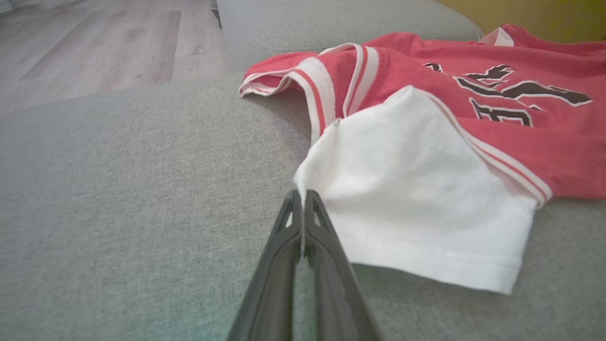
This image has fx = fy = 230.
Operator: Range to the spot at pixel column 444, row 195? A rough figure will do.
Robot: 4 inches
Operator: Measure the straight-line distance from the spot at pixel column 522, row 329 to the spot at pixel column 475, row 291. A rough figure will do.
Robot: 1 inch
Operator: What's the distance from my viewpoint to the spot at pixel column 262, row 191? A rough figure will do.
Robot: 5 inches
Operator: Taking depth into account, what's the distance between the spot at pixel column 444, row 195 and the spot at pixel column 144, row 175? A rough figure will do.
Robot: 7 inches
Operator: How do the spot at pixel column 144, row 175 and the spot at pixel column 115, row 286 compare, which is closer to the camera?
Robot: the spot at pixel column 115, row 286
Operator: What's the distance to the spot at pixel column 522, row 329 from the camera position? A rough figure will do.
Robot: 4 inches
